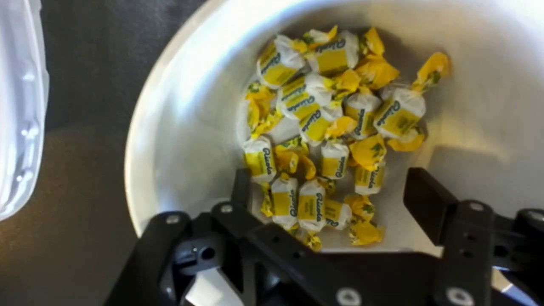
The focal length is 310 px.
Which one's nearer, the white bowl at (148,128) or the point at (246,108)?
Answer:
The white bowl at (148,128).
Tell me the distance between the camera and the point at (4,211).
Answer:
~13.9 cm.
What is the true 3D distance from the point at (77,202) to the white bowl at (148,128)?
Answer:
~13.5 cm.
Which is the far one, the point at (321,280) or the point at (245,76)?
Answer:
The point at (245,76).
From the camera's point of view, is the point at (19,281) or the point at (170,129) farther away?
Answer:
The point at (19,281).
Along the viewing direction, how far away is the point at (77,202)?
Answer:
~20.1 cm.
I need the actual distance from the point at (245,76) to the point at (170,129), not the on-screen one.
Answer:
~4.8 cm.
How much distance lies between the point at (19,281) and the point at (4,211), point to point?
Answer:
~13.1 cm.
